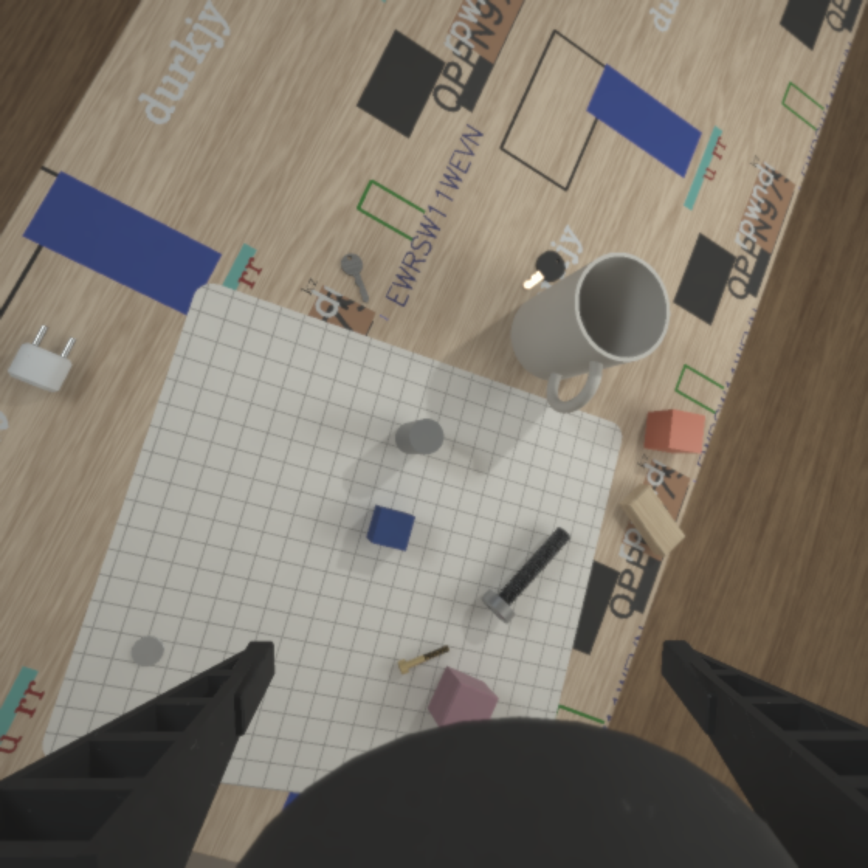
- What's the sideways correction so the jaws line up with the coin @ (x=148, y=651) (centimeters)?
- 21.8 centimeters left
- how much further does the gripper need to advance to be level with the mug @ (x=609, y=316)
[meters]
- approx. 0.354 meters
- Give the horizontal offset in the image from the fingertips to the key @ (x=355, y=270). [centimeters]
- 7.2 centimeters left
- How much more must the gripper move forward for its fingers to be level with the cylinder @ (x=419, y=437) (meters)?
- approx. 0.279 meters
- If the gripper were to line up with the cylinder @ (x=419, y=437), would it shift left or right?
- left
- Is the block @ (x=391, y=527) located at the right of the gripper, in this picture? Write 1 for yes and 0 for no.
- 0
